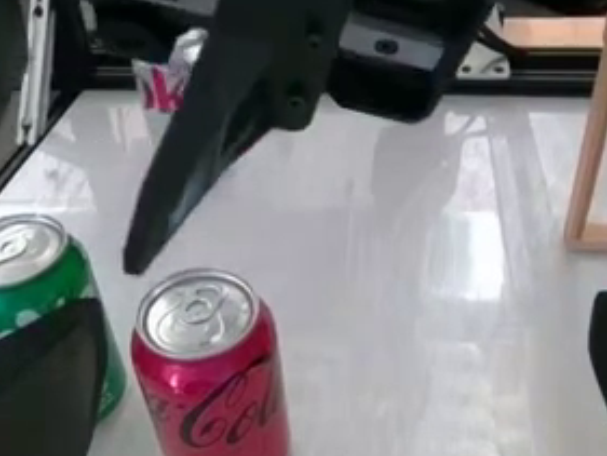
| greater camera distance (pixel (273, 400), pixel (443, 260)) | pixel (443, 260) |
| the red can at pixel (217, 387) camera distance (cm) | 29.4 |
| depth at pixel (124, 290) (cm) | 50.6 |
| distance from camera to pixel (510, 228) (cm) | 53.6 |
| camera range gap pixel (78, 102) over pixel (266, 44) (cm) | 58.4 |
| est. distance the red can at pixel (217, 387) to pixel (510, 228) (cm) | 31.7 |
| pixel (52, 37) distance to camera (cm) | 70.5 |
